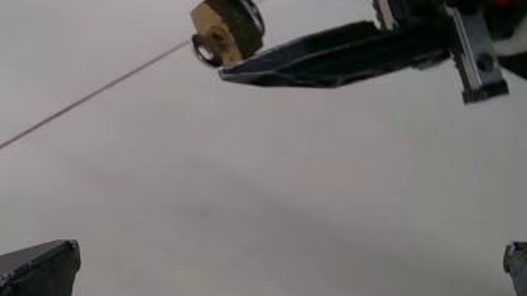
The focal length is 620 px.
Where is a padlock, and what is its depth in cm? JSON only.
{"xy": [225, 24], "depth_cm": 21.6}
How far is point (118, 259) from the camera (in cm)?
25.9
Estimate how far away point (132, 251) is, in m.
0.265
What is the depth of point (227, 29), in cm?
21.7
